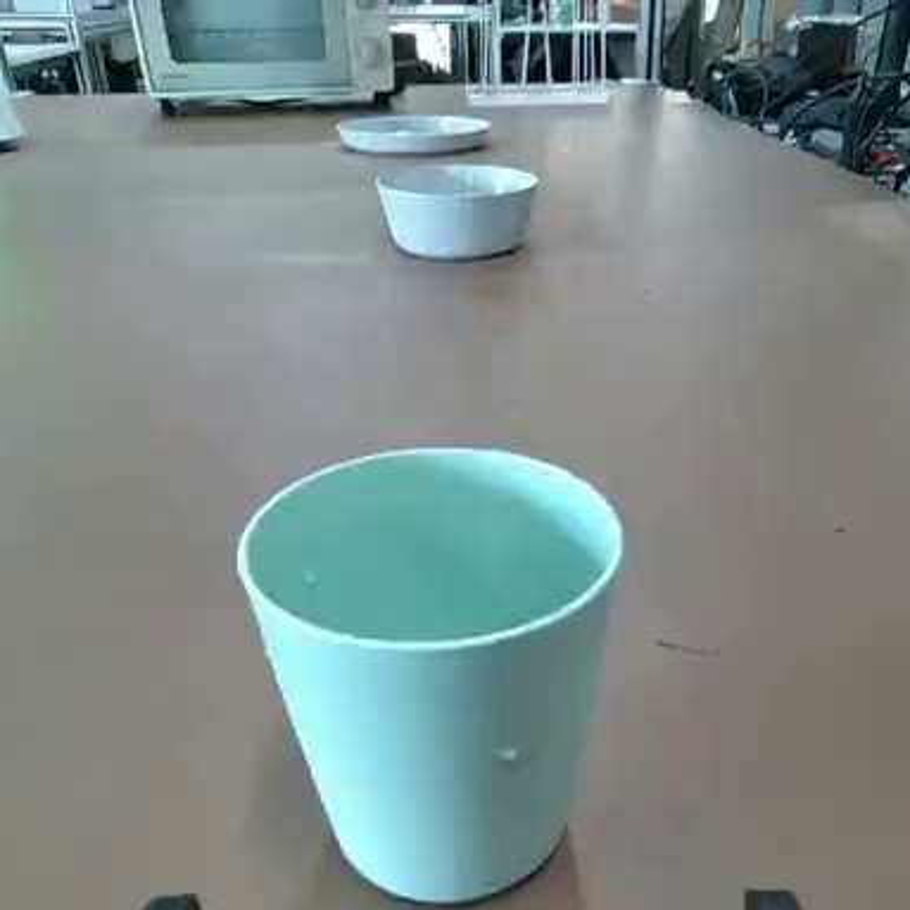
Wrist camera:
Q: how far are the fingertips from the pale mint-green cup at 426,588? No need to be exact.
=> 9 centimeters.
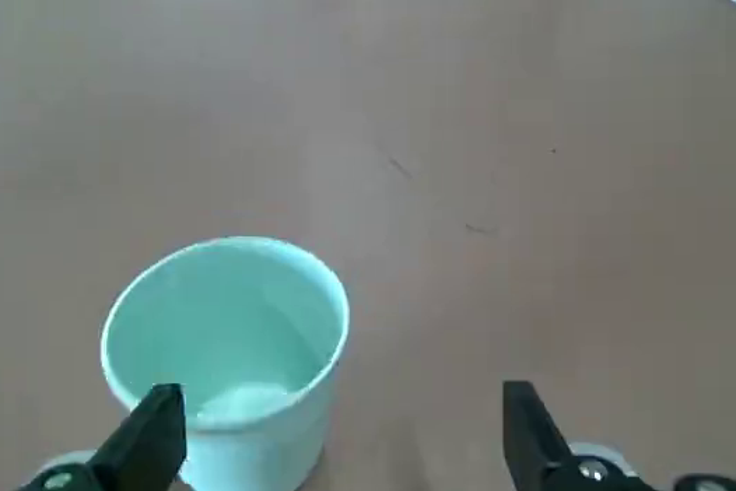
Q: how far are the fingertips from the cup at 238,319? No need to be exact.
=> 8 centimeters.
